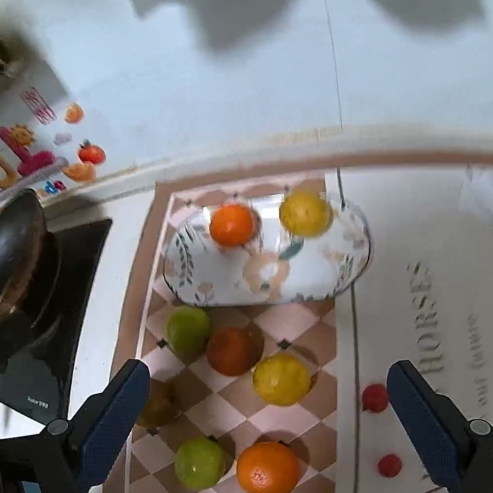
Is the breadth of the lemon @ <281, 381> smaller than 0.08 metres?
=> yes
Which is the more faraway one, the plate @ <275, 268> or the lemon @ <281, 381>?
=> the plate
